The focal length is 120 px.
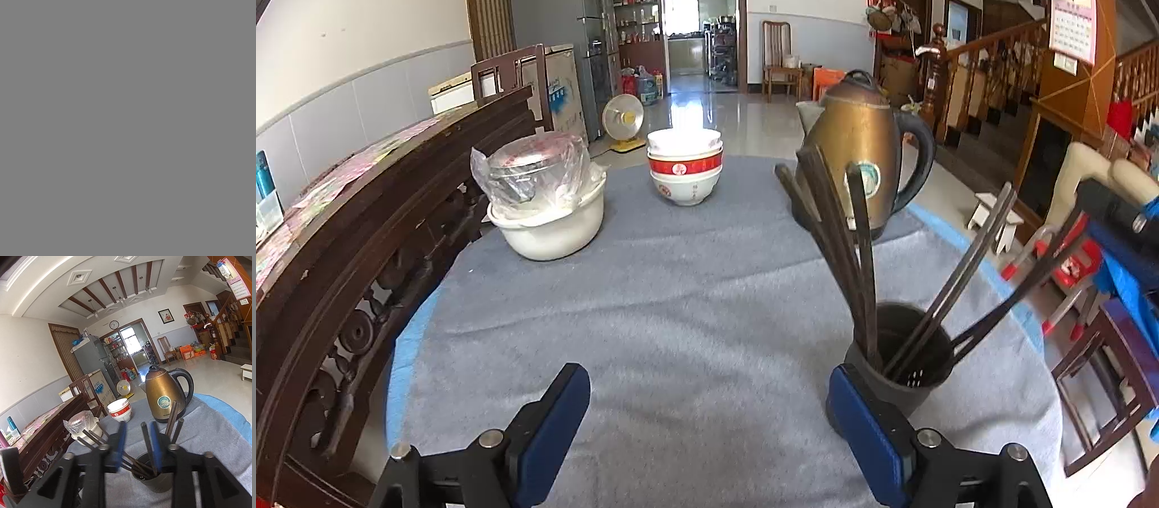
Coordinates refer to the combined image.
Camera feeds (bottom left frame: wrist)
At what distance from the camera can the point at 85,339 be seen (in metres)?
2.833

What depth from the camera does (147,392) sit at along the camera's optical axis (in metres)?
0.481

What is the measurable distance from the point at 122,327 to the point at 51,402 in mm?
3780

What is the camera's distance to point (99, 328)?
14.562 ft

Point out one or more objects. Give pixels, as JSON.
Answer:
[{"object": "cup", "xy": [154, 477]}]

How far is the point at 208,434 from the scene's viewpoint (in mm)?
288

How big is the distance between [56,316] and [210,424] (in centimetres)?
353.2

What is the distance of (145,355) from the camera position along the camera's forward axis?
4.828m

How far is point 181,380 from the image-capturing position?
2425mm

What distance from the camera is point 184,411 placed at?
0.455 metres

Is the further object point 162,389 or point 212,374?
point 212,374

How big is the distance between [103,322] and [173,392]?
4.750 meters

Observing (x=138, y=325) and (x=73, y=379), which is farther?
(x=138, y=325)

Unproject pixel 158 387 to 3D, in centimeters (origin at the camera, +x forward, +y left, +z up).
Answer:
(44.1, -12.4, -1.9)

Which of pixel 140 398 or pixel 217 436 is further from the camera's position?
pixel 140 398

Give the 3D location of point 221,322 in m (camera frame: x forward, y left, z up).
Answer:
(1.982, -2.301, 1.574)

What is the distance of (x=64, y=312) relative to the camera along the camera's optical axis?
2.472 m

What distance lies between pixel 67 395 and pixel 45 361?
2.921 feet
